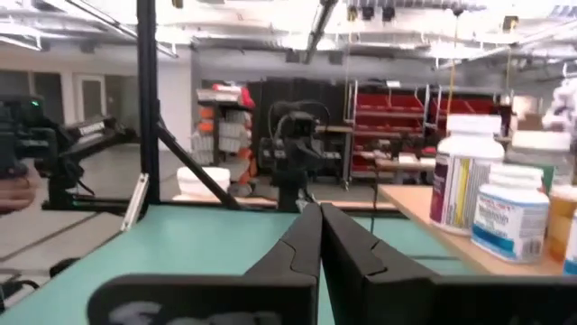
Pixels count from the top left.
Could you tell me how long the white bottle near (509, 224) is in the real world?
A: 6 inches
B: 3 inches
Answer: B: 3 inches
